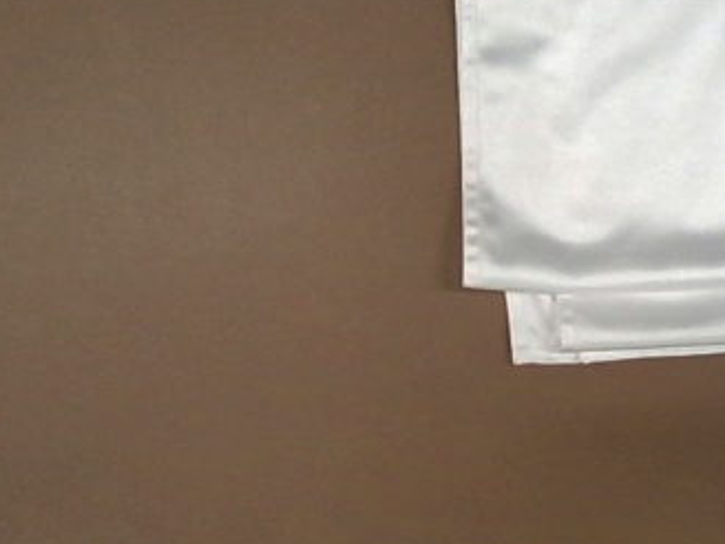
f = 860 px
Input: Judge whether the surface at column 502, row 5 lies more than 30 centimeters away from the camera.
1) No
2) Yes
Output: 2) Yes
Input: How far into the scene is the surface at column 3, row 36, counting from the camera?
1) 28.5 centimeters
2) 59.8 centimeters
3) 13.6 centimeters
Output: 2) 59.8 centimeters
Input: Where along the depth axis is the surface at column 496, row 326, counting from the camera?
1) 110.1 centimeters
2) 56.5 centimeters
Output: 2) 56.5 centimeters
